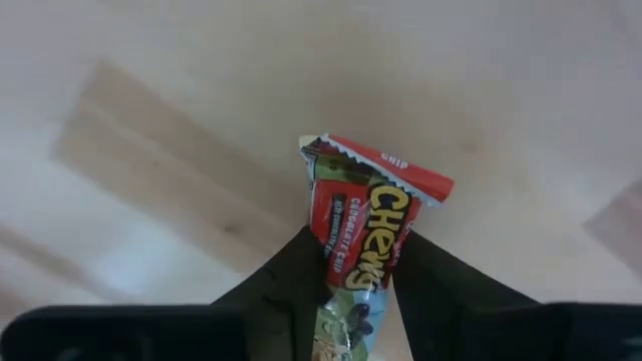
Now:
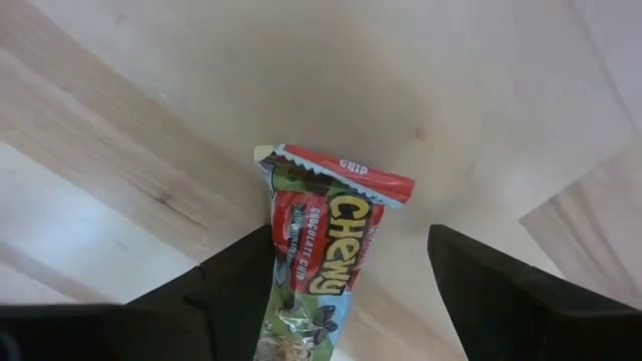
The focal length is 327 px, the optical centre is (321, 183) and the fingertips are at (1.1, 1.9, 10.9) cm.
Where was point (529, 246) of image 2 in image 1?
[592, 249]
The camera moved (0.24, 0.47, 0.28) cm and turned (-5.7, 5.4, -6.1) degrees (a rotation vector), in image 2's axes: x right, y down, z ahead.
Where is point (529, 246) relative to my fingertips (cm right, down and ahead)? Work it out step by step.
Same point in image 1: (592, 249)
Lens distortion: too large to triangulate
Estimated depth ≈ 12.1 cm
Right of the camera = (x − centre x) × depth ÷ focal length = (529 − 321) × 12.1 ÷ 327 = 7.7 cm
Down from the camera = (y − centre y) × depth ÷ focal length = (246 − 183) × 12.1 ÷ 327 = 2.3 cm
Offset = (right, down, depth) − fingertips = (7.7, 2.3, 12.1) − (1.1, 1.9, 10.9) = (6.6, 0.4, 1.2) cm
Would closing now pinch that exact spot? no
